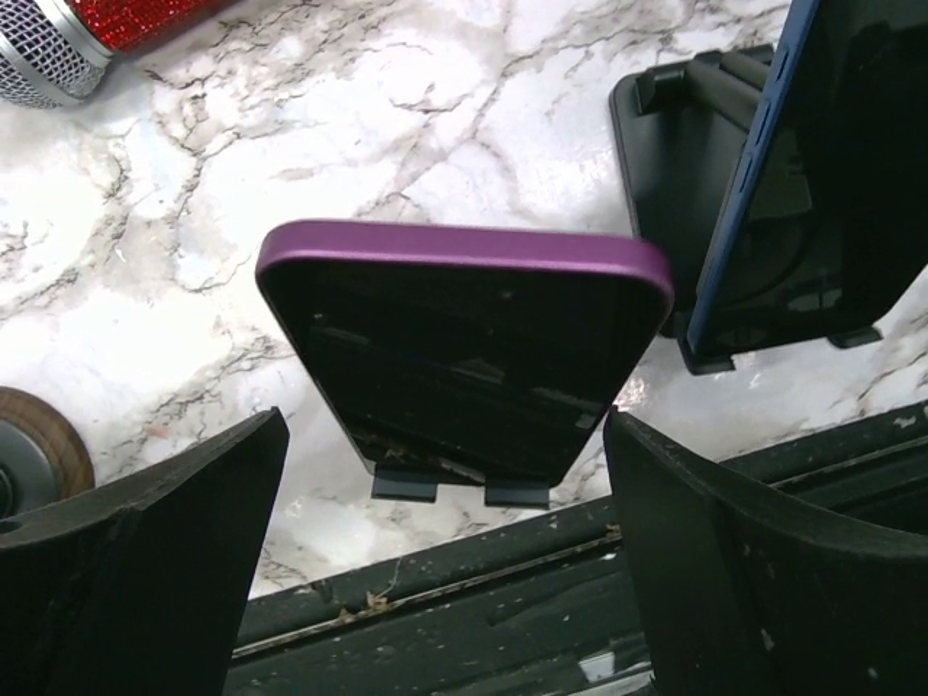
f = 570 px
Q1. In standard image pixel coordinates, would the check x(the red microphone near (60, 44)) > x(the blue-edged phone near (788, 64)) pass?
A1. no

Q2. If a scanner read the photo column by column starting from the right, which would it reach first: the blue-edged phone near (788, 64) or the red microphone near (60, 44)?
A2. the blue-edged phone

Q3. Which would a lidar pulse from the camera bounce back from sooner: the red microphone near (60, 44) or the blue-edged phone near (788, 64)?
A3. the blue-edged phone

